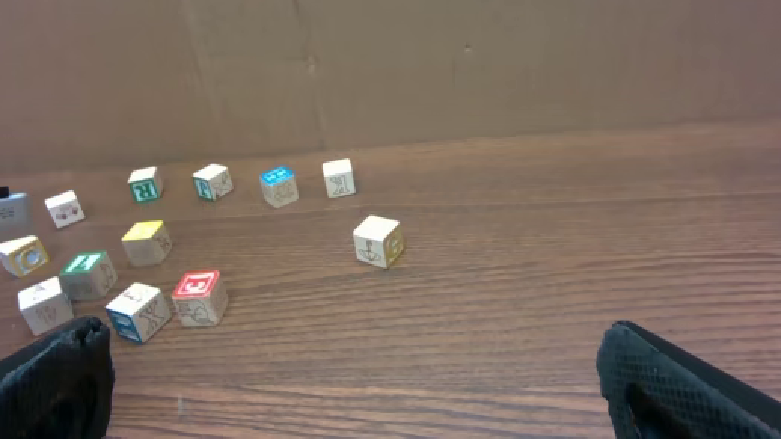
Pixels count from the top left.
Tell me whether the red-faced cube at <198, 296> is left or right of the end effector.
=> left
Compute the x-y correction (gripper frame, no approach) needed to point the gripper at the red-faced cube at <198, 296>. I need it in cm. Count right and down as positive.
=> [-12.7, 16.9]
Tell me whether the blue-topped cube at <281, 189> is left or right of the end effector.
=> left
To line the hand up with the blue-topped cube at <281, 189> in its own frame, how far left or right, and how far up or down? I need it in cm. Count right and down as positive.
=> [-9.4, 17.0]
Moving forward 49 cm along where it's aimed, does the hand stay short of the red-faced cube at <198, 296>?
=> No.
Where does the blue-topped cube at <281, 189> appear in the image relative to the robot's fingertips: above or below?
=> Above.
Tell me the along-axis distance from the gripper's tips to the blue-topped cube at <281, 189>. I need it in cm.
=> 39.5
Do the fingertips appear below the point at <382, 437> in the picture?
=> No.
